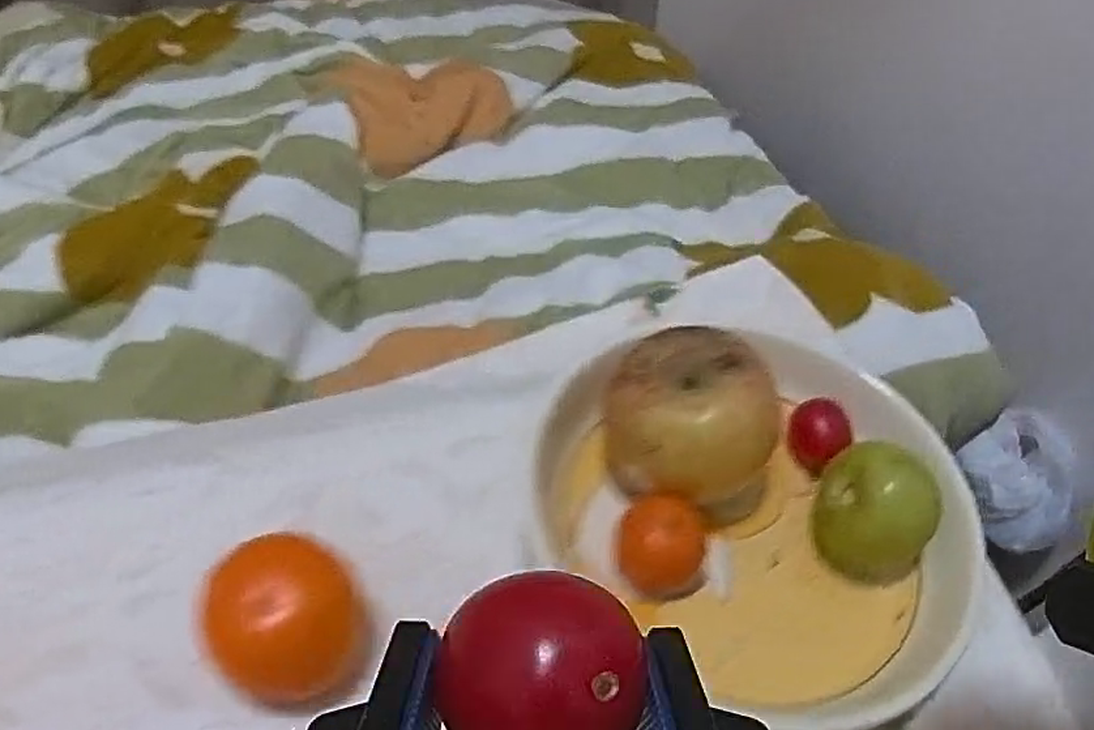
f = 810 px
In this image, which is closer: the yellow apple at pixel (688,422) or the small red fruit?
the yellow apple
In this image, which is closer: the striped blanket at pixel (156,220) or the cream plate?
the cream plate
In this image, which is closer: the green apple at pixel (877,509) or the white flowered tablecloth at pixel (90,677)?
the white flowered tablecloth
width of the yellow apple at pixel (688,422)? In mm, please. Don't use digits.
seventy millimetres
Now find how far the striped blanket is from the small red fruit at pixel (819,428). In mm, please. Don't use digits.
five hundred eighty-eight millimetres
